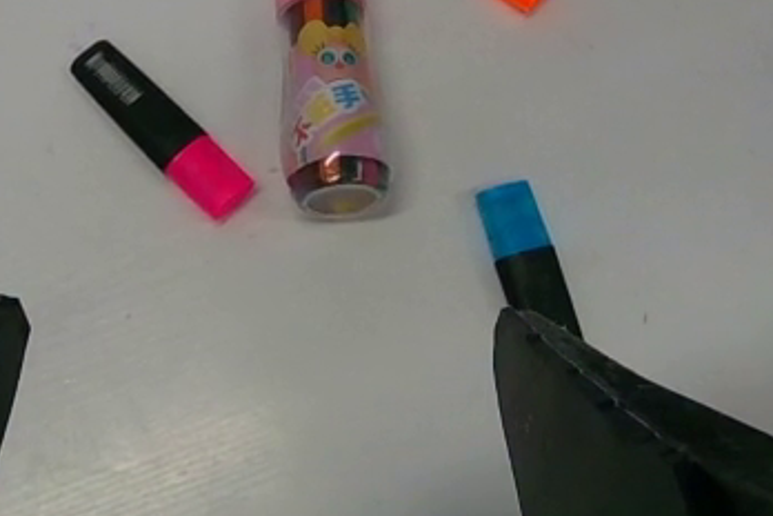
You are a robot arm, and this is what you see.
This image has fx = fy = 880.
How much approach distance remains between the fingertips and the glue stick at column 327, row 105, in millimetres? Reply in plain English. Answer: The remaining forward travel before the fingers are even with the glue stick at column 327, row 105 is 190 millimetres.
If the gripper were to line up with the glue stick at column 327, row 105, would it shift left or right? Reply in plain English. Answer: The glue stick at column 327, row 105 lies to the gripper's right.
